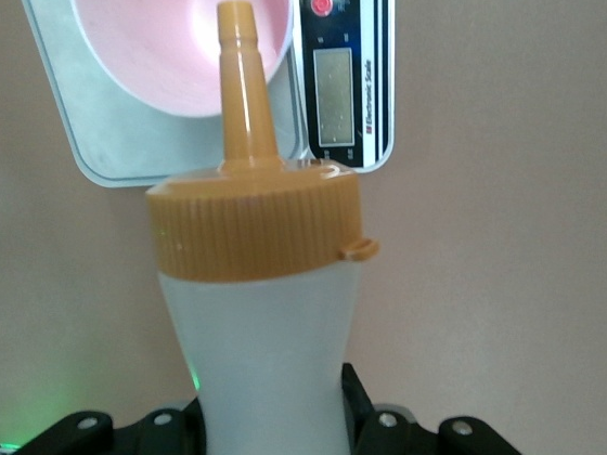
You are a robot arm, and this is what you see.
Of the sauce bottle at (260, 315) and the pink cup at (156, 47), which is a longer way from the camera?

That would be the pink cup.

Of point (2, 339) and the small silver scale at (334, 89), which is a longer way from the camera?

That would be point (2, 339).

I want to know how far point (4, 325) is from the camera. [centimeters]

I'd say 39.1 centimeters.

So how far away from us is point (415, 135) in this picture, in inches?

The camera is 10.6 inches from point (415, 135).

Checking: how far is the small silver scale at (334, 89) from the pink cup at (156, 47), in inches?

Looks like 4.1 inches.

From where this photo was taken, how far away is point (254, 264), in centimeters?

It's roughly 10.4 centimeters from the lens.

